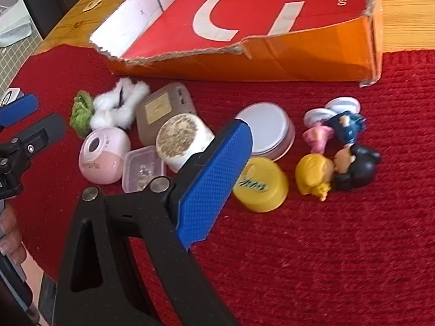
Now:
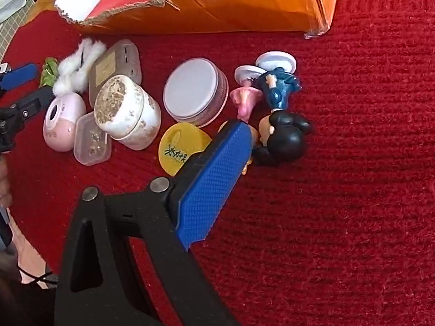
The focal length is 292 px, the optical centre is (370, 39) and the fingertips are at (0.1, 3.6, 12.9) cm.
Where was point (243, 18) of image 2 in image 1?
[307, 69]
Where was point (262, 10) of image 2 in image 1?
[328, 63]
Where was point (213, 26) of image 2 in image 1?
[272, 75]
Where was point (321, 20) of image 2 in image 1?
[374, 72]
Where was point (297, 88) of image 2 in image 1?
[363, 127]
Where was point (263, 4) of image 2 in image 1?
[331, 58]
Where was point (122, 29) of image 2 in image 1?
[173, 73]
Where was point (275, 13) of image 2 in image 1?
[340, 66]
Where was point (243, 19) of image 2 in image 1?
[307, 70]
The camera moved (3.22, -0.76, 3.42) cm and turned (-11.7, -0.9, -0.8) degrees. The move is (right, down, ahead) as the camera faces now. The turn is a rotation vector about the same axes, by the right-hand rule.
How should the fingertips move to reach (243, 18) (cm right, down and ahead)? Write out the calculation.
Same point in image 1: (307, 69)
Lens distortion: too large to triangulate
Depth ≈ 14.8 cm
Right of the camera ≈ -6.9 cm
Down from the camera ≈ -1.2 cm
Offset = (right, down, depth) - fingertips = (-6.9, -1.2, 14.8) - (0.1, 3.6, 12.9) = (-7.0, -4.8, 1.9) cm
Would closing now pinch that exact spot? no
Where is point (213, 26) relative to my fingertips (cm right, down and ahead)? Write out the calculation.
Same point in image 1: (272, 75)
Lens distortion: too large to triangulate
Depth ≈ 15.8 cm
Right of the camera ≈ -9.5 cm
Down from the camera ≈ -0.8 cm
Offset = (right, down, depth) - fingertips = (-9.5, -0.8, 15.8) - (0.1, 3.6, 12.9) = (-9.6, -4.4, 2.9) cm
Would closing now pinch that exact spot? no
